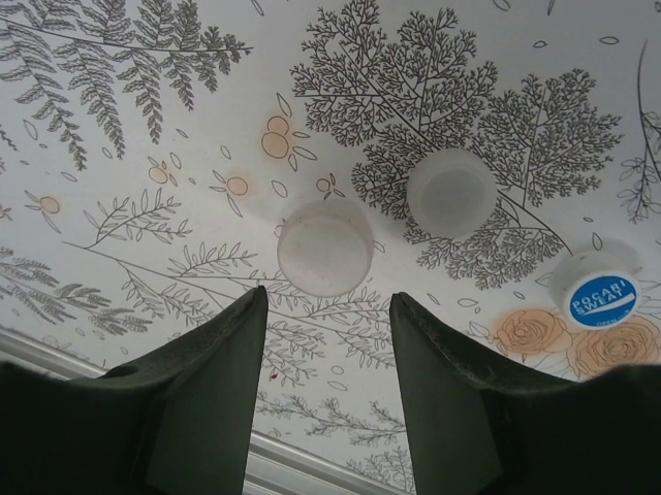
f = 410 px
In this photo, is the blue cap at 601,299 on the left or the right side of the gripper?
Right

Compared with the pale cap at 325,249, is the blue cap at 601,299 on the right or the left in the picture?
Right

